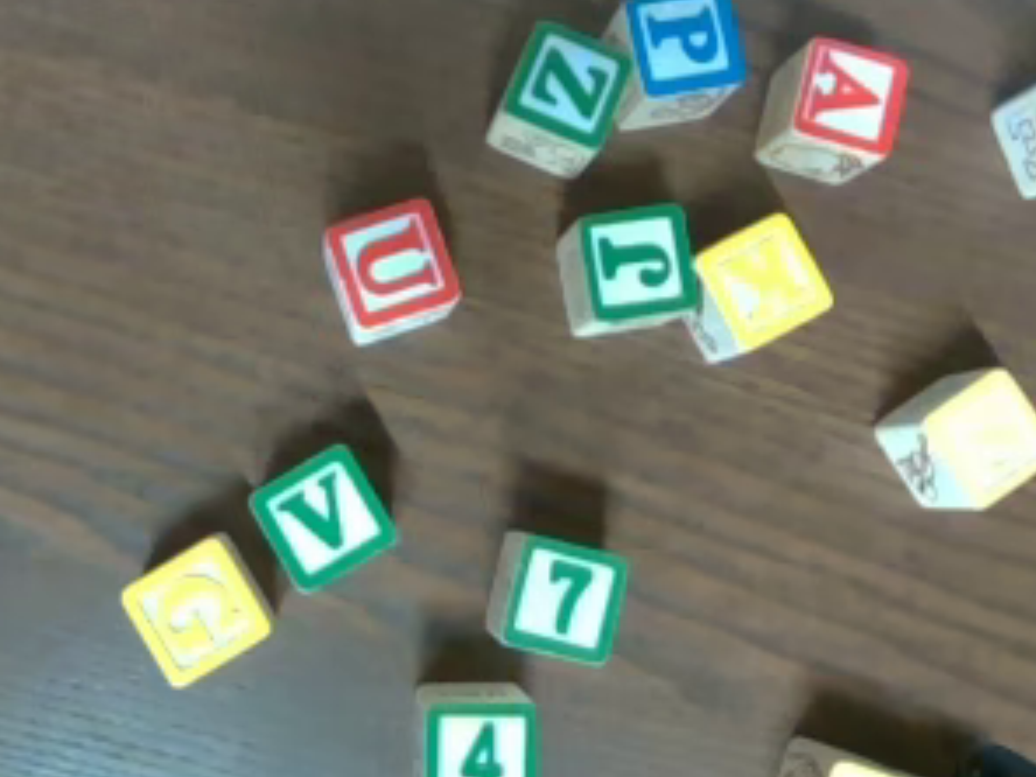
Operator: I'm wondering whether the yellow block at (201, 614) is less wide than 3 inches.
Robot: Yes.
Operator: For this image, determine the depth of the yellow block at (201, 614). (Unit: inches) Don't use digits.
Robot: Twelve inches.
